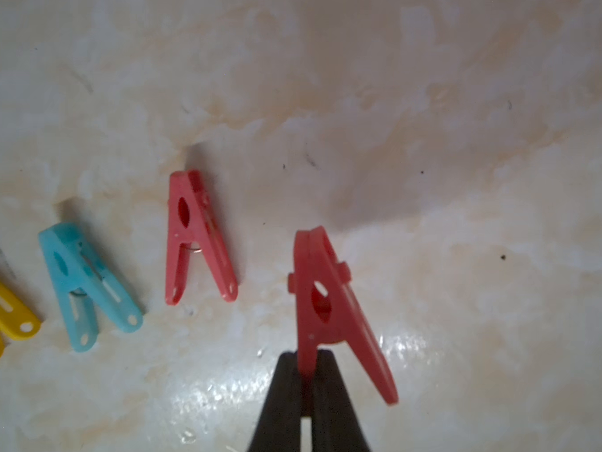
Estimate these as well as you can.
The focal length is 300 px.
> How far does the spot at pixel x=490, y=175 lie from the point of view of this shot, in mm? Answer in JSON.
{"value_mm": 122}
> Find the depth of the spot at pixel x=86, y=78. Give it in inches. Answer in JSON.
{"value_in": 4.9}
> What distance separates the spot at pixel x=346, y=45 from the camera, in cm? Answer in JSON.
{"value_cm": 11.5}
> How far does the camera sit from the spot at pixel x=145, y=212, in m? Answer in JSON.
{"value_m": 0.137}
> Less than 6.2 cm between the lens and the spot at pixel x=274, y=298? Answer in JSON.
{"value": false}
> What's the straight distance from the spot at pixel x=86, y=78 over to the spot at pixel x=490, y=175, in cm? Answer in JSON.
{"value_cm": 17.5}
